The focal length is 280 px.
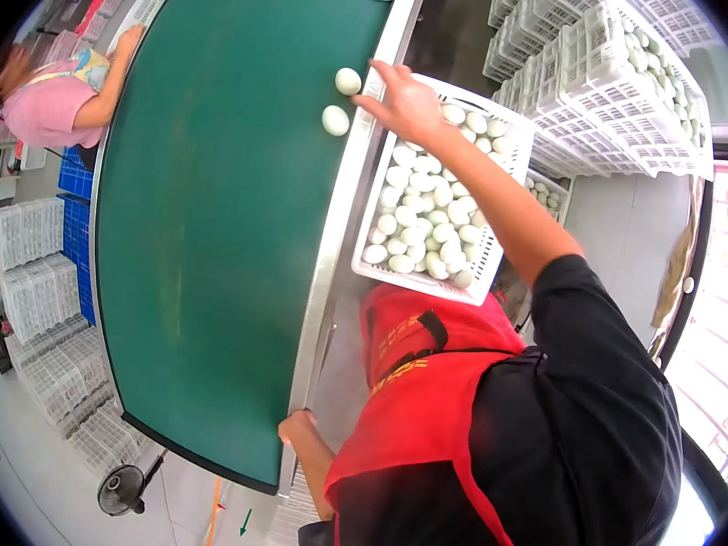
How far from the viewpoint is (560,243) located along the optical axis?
0.30 metres

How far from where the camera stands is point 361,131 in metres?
0.44

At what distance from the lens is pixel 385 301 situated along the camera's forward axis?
68.0 cm

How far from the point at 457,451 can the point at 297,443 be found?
0.44m

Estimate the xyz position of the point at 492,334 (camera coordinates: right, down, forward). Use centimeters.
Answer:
(22.2, 10.6, 43.9)

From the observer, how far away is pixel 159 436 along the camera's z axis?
66.9 centimetres

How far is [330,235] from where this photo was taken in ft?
1.62

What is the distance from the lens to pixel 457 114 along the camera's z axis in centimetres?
56.9

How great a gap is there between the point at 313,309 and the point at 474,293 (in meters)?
0.37

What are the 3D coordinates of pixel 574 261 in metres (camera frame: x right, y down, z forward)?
(0.249, -0.015, 0.263)

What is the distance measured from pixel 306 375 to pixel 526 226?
509 mm

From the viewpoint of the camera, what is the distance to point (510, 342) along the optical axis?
42.0 cm

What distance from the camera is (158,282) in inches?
21.50

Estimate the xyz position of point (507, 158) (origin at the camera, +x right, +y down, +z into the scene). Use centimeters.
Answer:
(37.1, -29.9, 61.4)

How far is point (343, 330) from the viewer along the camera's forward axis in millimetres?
1535

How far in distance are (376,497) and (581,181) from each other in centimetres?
136.2
